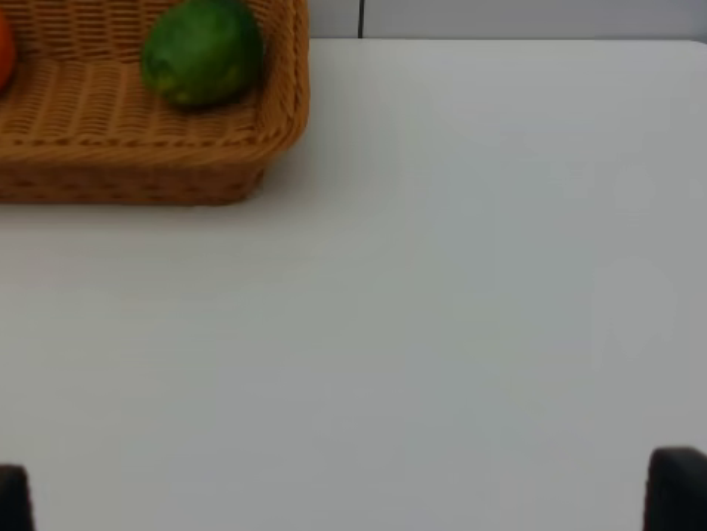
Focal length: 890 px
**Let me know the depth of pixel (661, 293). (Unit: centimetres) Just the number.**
50.8

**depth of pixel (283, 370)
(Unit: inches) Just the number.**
18.1

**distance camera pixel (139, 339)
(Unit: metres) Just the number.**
0.472

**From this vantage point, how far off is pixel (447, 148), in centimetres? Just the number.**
59.5

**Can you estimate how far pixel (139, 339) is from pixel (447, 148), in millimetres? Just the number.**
245

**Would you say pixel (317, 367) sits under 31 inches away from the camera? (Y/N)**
Y

